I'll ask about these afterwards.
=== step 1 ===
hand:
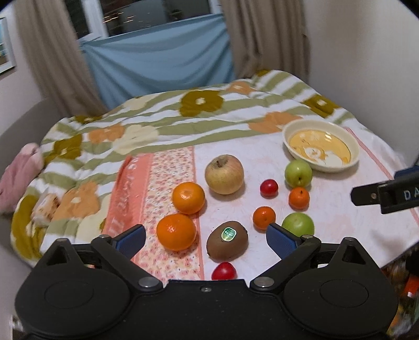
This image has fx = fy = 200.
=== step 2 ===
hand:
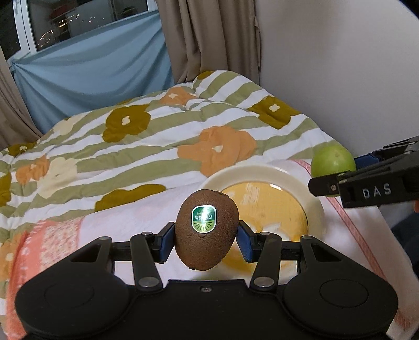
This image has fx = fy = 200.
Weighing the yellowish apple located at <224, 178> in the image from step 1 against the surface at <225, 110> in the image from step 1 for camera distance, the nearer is the yellowish apple located at <224, 178> in the image from step 1.
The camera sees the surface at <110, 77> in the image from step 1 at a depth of 131.2 cm.
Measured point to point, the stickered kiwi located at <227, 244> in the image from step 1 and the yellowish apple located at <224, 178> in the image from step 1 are 11.6 cm apart.
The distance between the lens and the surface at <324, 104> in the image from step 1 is 87.2 cm.
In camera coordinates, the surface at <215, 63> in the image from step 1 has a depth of 139.4 cm.
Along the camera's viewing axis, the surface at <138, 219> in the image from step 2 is 31.1 cm out.
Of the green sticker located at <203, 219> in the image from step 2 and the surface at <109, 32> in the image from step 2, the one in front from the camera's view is the green sticker located at <203, 219> in the image from step 2.
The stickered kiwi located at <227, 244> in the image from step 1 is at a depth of 26.1 cm.
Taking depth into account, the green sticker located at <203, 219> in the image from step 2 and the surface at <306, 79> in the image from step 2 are 111.0 cm apart.
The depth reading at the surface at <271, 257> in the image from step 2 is 8.0 cm.
